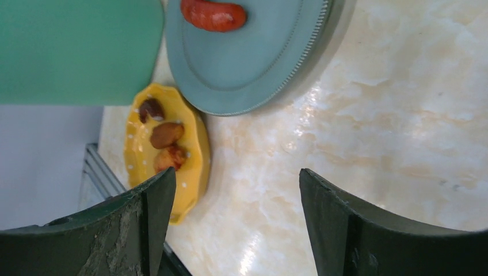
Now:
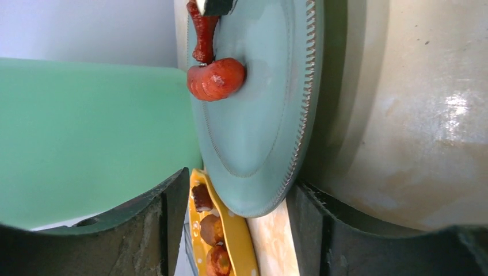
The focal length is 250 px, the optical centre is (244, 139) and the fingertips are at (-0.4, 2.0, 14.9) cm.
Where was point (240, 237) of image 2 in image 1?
[203, 135]
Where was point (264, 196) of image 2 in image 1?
[250, 101]
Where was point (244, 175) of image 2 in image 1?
[227, 89]
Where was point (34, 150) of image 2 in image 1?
out of view
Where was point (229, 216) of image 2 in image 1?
[198, 120]
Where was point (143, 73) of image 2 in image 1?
out of view
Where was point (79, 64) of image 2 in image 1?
out of view
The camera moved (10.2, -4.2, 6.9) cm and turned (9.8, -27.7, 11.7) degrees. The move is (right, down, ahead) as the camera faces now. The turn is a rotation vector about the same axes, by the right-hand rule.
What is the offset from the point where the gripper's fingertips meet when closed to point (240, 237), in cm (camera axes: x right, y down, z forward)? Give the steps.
Match in image 1: (203, 135)
Lens distortion: small
With the camera's turn undone = (203, 135) rotated by (-9.8, 27.7, -11.7) degrees = (332, 175)
Parallax in x = 332 - 240 = 92 px
Pixels from centre = 332 - 244 = 88 px
Depth = (focal length · move right - pixels from centre · move ahead) / parallax = (250 · 10.2 - 88 · 6.9) / 92 = (2550 - 607.2) / 92 = 1942.8 / 92 = 21.1 cm
Right of the camera = (x - centre x) · depth / focal length = (240 - 244) · 21.1 / 250 = -0.3 cm
Down from the camera = (y - centre y) · depth / focal length = (237 - 139) · 21.1 / 250 = 8.3 cm
From the fingertips = (right, down, depth) - fingertips = (-0.3, 8.3, 21.1) - (-0.4, 2.0, 14.9) = (0.1, 6.3, 6.2) cm
Between the fingers? no
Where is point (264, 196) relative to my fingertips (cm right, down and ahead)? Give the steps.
Match in image 1: (250, 101)
Lens distortion: small
With the camera's turn undone = (250, 101) rotated by (-9.8, 27.7, -11.7) degrees = (377, 128)
Parallax in x = 377 - 264 = 113 px
Pixels from centre = 377 - 244 = 133 px
Depth = (focal length · move right - pixels from centre · move ahead) / parallax = (250 · 10.2 - 133 · 6.9) / 113 = (2550 - 917.7) / 113 = 1632.3 / 113 = 14.4 cm
Right of the camera = (x - centre x) · depth / focal length = (264 - 244) · 14.4 / 250 = 1.2 cm
Down from the camera = (y - centre y) · depth / focal length = (196 - 139) · 14.4 / 250 = 3.3 cm
From the fingertips = (right, down, depth) - fingertips = (1.2, 3.3, 14.4) - (-0.4, 2.0, 14.9) = (1.6, 1.3, -0.5) cm
Between the fingers? yes
